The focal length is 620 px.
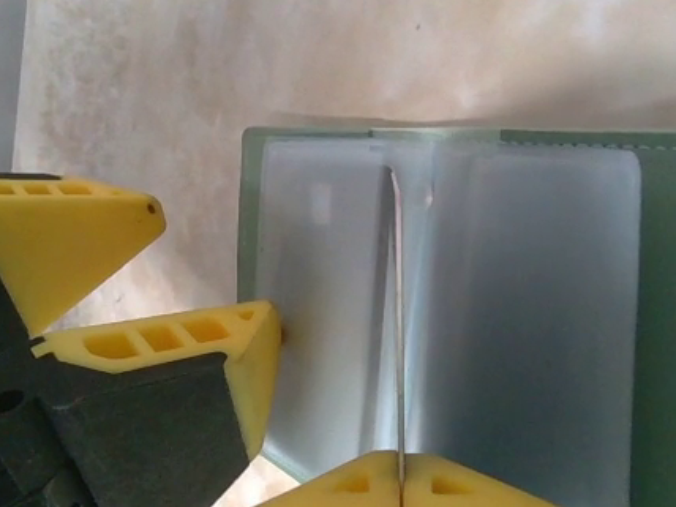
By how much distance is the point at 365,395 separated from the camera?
151mm

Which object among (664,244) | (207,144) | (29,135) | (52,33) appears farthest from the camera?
(29,135)

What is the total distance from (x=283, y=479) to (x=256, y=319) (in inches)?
2.51

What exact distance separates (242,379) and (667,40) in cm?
11.5

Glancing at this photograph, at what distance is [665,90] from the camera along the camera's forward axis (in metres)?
0.10

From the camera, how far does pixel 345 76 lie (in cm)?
17.8

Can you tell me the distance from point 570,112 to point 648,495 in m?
0.07

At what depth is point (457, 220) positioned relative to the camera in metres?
0.13

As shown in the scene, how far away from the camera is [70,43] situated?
0.42 meters

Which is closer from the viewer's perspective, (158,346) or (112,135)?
(158,346)

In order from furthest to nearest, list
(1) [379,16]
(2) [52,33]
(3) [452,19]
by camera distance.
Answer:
(2) [52,33]
(1) [379,16]
(3) [452,19]

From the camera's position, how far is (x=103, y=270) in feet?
0.77

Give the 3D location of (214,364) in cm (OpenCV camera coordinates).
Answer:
(-2.8, 2.5, 14.4)

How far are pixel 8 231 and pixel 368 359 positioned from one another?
0.13 meters

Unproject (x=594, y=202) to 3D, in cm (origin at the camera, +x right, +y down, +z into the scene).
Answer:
(4.5, -0.9, 10.4)

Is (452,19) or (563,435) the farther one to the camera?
(452,19)

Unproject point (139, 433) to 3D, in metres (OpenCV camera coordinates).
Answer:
(-0.042, 0.038, 0.136)

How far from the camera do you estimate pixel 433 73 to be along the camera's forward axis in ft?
0.49

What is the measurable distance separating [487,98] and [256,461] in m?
0.14

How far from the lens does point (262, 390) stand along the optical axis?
0.539 feet

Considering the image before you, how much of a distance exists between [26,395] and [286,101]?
117 mm

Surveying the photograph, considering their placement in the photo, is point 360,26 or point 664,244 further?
point 360,26

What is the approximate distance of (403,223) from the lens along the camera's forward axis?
140 millimetres
